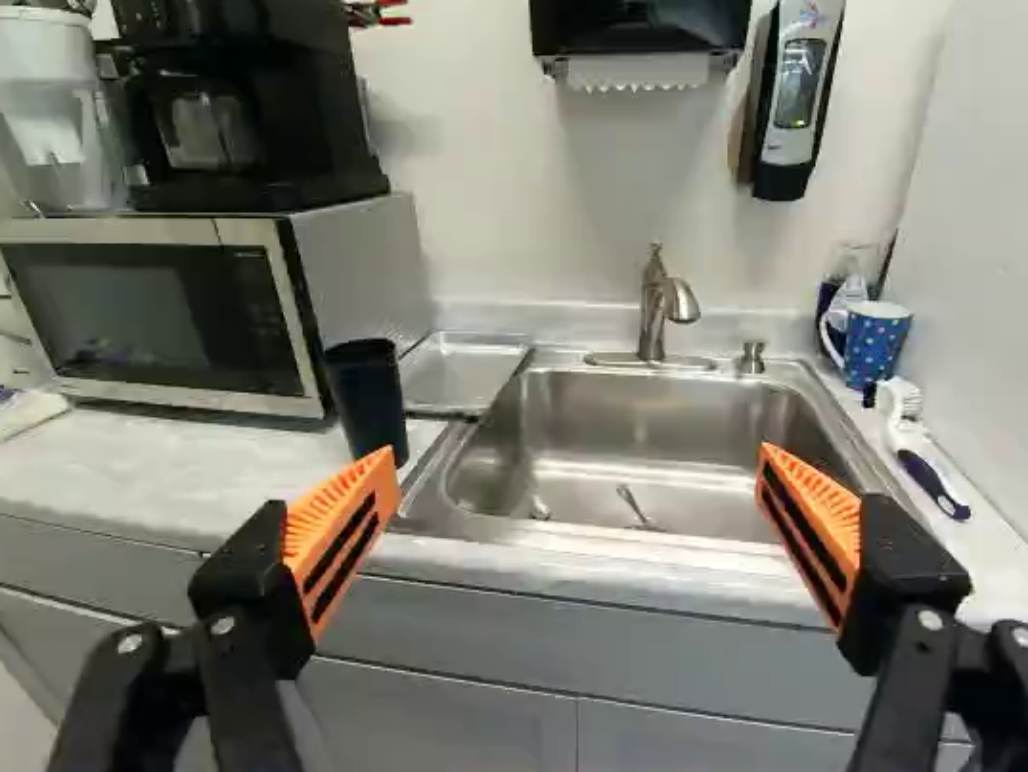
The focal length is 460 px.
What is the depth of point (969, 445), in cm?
57.3
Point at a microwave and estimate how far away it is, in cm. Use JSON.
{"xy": [207, 311], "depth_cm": 61.9}
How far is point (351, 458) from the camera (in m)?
0.63
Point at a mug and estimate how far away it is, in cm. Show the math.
Pixel: (881, 324)
Edges: (848, 384), (878, 302)
Size in pixels = √((878 − 848)² + (384 − 302)²) = 87 px
True size ≈ 14.7 cm
Depth = focal length × true size ÷ size in pixels = 460 × 14.7 ÷ 87 = 77.7 cm
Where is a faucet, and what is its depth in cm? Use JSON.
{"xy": [667, 297], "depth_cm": 67.7}
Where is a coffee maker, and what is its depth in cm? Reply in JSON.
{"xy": [234, 58], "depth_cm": 59.2}
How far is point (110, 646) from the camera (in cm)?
9.7
